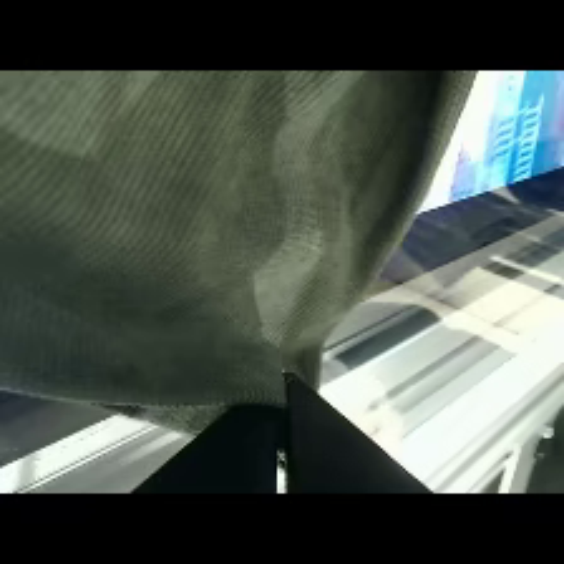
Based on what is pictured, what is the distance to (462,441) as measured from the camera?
0.361 metres

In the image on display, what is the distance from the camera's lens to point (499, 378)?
0.371 m

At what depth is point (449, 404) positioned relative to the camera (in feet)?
1.111

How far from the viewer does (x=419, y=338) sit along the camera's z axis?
0.987ft

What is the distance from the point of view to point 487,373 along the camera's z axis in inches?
14.09
